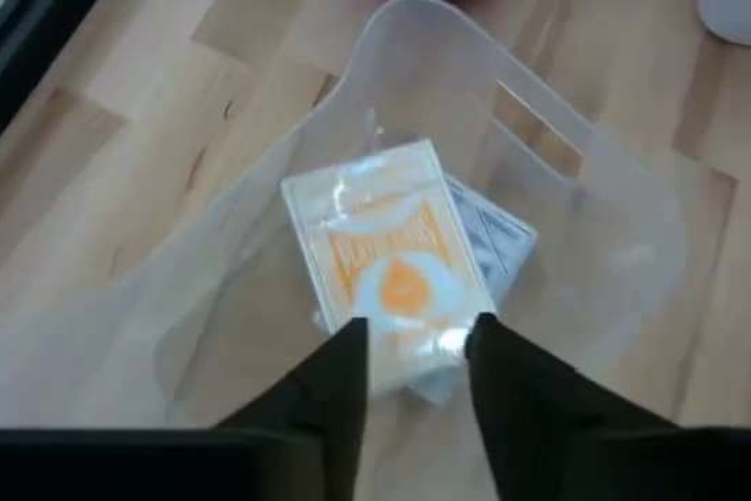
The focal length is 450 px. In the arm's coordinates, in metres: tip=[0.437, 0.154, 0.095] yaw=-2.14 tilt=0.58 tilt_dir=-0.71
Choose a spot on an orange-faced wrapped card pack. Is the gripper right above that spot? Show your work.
Orange-faced wrapped card pack: pixel (388, 265)
Spot straight below the gripper: (391, 342)
Offset right in the image ≈ -0.001 m
Offset up in the image ≈ 0.029 m
Image right, in the arm's axes = (cos(yaw), sin(yaw)) = (cos(-2.14), sin(-2.14)) = (-0.539, -0.842)
Image up, in the arm's axes = (-sin(yaw), cos(yaw)) = (0.842, -0.539)
Move = offset right * image right + offset up * image up = -0.001 * (-0.539, -0.842) + 0.029 * (0.842, -0.539) = (0.025, -0.015) m
New position = tip + move = (0.437, 0.154) + (0.025, -0.015) = (0.462, 0.139) m
Distance to move = sqrt(0.025^2 + (-0.015)^2) = 0.029 m
Lined up (within 0.02 m)? 0.029 >= 0.02, so no
